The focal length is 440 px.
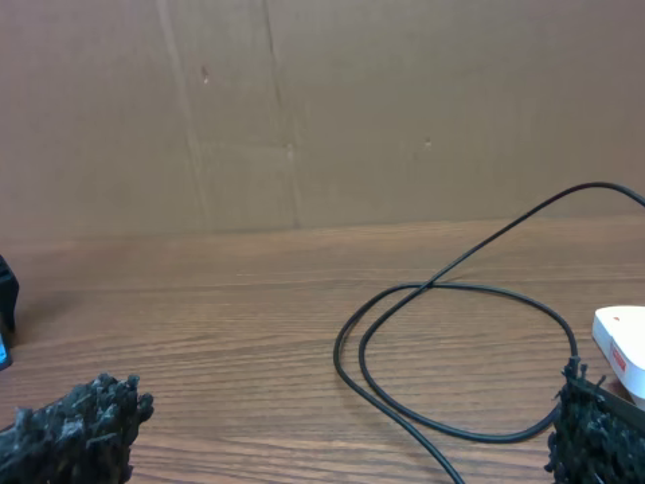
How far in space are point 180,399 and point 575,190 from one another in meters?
0.53

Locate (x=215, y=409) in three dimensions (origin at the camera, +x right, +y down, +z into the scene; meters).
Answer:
(-0.084, 0.132, 0.351)

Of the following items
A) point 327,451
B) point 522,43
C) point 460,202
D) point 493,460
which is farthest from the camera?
point 460,202

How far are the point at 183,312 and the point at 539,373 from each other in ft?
1.18

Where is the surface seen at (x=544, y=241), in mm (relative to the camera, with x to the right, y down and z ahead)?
(275, -1, 521)

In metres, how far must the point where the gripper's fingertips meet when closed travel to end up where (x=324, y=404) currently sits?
0.26

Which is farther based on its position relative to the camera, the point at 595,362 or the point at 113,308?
the point at 113,308

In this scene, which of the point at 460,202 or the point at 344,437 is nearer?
the point at 344,437

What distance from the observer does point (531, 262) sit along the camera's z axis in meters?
0.48

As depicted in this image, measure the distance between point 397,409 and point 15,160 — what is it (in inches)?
27.59

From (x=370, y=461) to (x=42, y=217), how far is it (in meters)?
0.69

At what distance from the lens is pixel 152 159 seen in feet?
2.17

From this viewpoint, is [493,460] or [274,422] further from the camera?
[274,422]

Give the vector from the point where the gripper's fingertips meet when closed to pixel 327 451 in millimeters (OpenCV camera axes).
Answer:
(-2, 109, 204)

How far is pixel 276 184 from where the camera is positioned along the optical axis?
2.101ft

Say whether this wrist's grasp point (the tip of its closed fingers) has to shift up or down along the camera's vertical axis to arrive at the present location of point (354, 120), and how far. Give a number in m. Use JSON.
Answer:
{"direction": "up", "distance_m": 0.197}

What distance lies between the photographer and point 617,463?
0.242 feet

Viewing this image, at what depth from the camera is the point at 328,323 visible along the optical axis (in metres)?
0.43

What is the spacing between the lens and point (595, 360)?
0.33 meters

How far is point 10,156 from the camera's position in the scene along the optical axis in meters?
0.70

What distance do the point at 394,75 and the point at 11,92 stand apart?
55.2 cm

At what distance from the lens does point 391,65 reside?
542 mm

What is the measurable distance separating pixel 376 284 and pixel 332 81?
0.27m

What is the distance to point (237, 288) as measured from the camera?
1.706 feet

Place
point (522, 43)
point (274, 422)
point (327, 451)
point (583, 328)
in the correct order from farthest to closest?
1. point (522, 43)
2. point (583, 328)
3. point (274, 422)
4. point (327, 451)

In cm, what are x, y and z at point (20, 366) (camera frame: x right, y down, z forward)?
(-29.4, 12.1, 44.3)

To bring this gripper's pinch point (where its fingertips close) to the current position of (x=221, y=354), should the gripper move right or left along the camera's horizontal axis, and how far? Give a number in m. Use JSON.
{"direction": "left", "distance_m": 0.100}
